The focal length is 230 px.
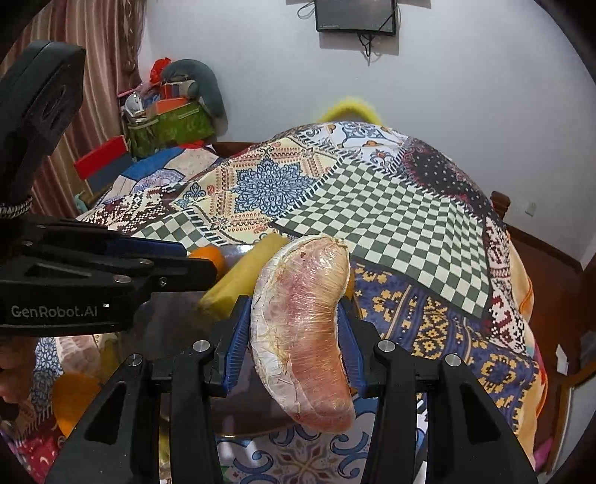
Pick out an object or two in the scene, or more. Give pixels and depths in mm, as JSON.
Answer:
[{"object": "plastic-wrapped pink pomelo wedge", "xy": [302, 335], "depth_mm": 101}]

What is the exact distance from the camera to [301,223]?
0.272 meters

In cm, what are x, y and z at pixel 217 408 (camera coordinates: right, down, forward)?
(-4.4, 9.7, 10.9)

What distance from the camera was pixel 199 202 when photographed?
0.951ft

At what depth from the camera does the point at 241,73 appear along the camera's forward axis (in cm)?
112.2

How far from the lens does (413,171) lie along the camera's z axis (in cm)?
33.9

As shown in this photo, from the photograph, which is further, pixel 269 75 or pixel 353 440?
pixel 269 75

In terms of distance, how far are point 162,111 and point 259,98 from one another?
1.997 ft

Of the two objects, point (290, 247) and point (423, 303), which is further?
point (423, 303)

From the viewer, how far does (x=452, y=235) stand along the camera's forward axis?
0.775 feet

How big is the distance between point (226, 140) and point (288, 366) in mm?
1734

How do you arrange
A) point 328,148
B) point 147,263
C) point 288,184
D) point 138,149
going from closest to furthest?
point 147,263 → point 288,184 → point 328,148 → point 138,149

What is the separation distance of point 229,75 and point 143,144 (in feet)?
2.462

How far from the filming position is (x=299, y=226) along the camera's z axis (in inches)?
10.56

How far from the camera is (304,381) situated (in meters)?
0.094

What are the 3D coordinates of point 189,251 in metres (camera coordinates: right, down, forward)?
(-0.117, 0.006, 0.248)

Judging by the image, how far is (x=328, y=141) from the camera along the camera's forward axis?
1.255 feet

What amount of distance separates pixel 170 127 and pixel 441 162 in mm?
1425
